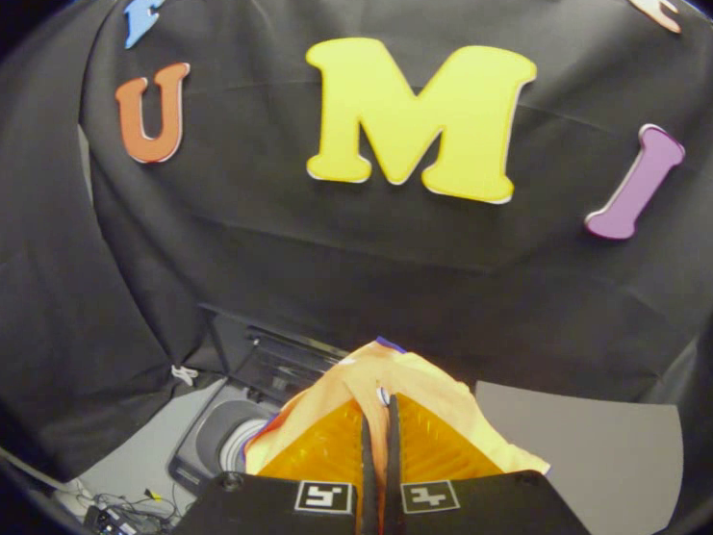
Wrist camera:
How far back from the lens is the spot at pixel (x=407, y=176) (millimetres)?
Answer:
Roughly 489 millimetres.
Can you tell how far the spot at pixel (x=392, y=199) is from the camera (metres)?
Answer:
Roughly 0.531 metres.
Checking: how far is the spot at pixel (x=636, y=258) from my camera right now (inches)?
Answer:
Roughly 16.4 inches.
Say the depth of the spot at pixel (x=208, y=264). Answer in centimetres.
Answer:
Roughly 81.1 centimetres.
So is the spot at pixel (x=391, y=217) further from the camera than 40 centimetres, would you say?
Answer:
Yes.
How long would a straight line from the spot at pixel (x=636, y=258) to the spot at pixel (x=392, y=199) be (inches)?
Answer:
Roughly 20.0 inches.
